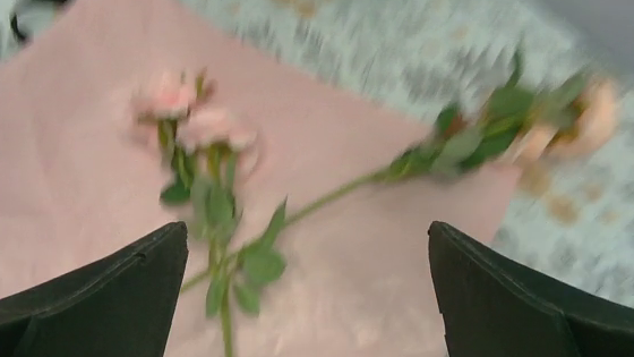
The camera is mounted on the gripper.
For it to be horizontally centred in the picture, the paper located at (52,190) would have to travel to the right.
The side of the image the paper located at (52,190) must move toward to reach the peach bloom located at (596,126) is the right.
The paper located at (52,190) is the target; the vertical direction the peach bloom located at (596,126) needs to travel in the image is down.
